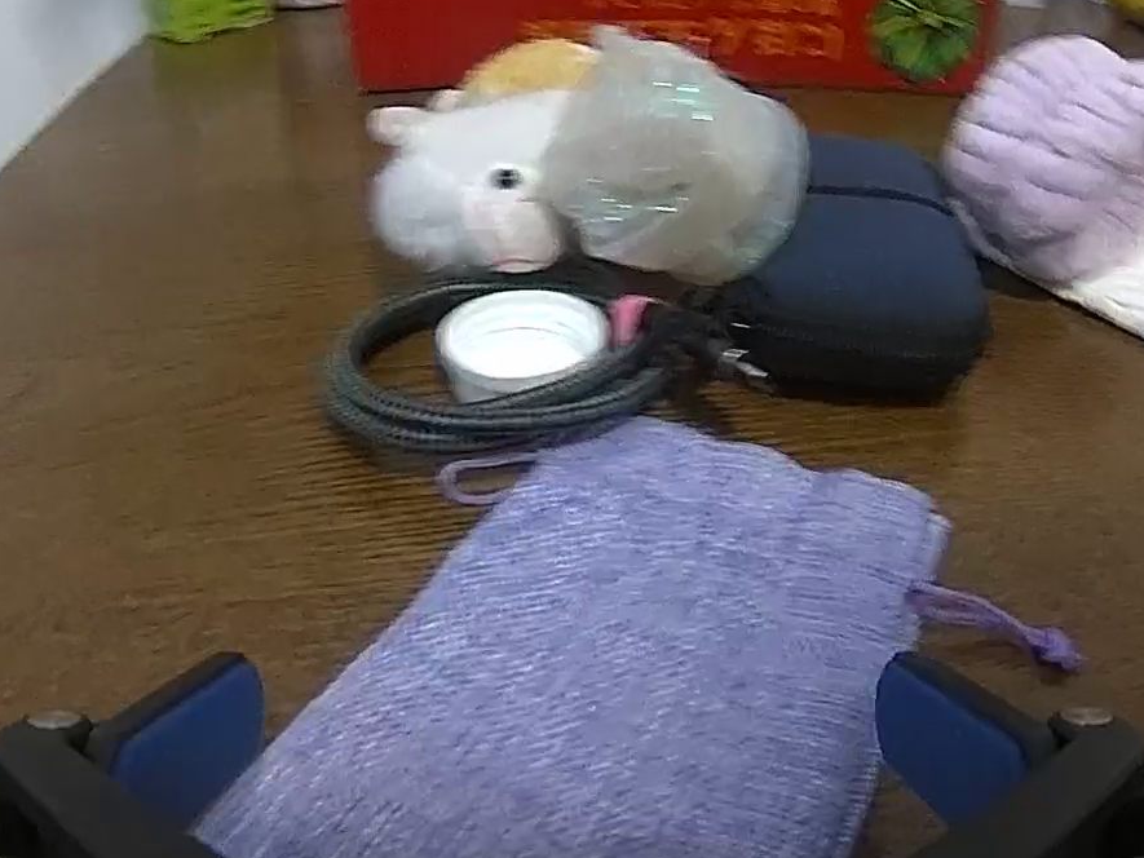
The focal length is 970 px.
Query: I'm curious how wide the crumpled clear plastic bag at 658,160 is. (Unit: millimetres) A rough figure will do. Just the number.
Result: 62
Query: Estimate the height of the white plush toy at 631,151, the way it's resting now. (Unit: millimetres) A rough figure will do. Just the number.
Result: 80
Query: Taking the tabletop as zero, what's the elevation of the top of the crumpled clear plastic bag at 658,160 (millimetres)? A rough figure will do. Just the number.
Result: 81
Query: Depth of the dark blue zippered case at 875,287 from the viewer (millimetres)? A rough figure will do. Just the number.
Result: 230
